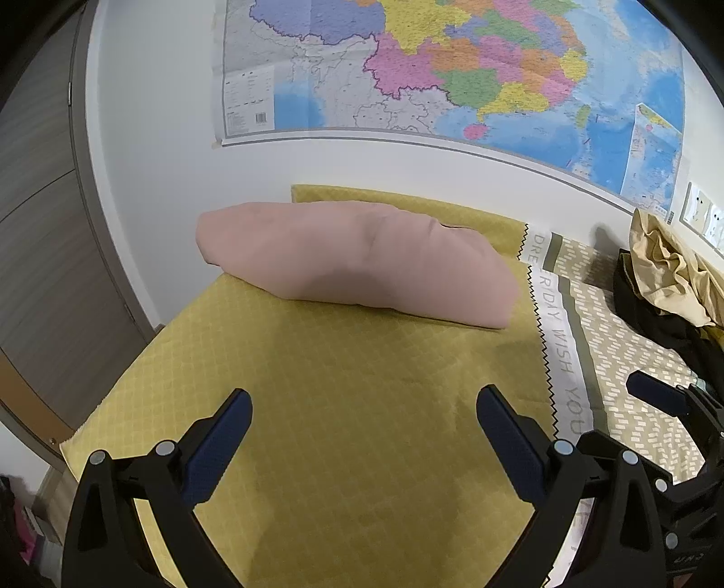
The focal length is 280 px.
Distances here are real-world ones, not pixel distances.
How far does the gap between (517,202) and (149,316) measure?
4.726ft

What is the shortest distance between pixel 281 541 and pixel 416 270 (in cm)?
26.0

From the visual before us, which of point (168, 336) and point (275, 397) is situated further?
point (168, 336)

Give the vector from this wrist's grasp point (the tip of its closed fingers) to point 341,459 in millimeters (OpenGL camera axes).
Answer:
(-12, -68, -38)

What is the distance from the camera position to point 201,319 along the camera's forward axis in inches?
10.69

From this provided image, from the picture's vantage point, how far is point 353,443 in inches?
7.03

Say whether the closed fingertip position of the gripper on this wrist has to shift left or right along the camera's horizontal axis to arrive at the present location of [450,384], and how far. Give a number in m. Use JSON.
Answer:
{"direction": "right", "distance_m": 0.075}

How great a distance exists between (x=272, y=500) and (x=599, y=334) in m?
0.39

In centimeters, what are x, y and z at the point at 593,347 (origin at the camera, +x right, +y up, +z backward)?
(27.2, -4.7, -24.1)

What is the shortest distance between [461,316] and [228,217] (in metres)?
0.34

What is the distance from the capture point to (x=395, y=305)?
0.900ft

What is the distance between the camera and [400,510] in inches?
5.47

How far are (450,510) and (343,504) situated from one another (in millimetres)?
68

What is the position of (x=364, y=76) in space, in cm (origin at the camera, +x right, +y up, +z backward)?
(0.7, 37.3, -34.0)

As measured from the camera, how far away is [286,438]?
0.587 feet

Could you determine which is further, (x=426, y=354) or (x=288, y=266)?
(x=288, y=266)

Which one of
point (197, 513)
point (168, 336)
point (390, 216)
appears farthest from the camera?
point (390, 216)

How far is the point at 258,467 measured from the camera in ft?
0.52

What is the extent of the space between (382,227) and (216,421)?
0.857ft

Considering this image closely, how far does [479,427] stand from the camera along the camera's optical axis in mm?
185

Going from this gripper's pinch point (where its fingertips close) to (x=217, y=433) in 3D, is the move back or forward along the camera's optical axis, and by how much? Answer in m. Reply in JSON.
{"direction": "back", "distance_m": 0.055}

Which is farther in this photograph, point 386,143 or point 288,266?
point 386,143

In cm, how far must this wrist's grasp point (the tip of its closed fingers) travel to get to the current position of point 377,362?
11.0

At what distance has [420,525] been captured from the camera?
0.426 feet

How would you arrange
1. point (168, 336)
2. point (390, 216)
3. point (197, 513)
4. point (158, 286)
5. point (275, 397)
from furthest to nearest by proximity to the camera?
point (158, 286) > point (390, 216) > point (168, 336) > point (275, 397) > point (197, 513)

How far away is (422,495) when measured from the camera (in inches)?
5.76

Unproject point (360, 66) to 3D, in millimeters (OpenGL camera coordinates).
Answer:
(0, 389, -329)
